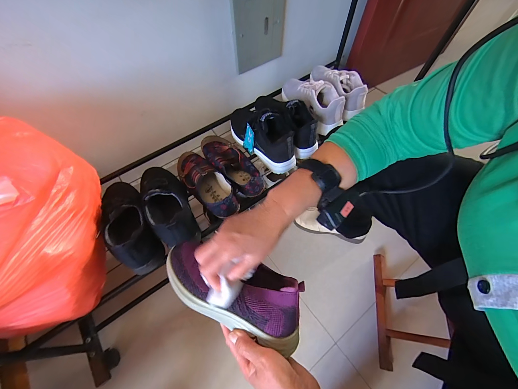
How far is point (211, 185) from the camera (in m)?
0.513
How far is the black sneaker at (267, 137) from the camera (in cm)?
59.4
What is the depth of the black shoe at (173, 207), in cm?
49.9
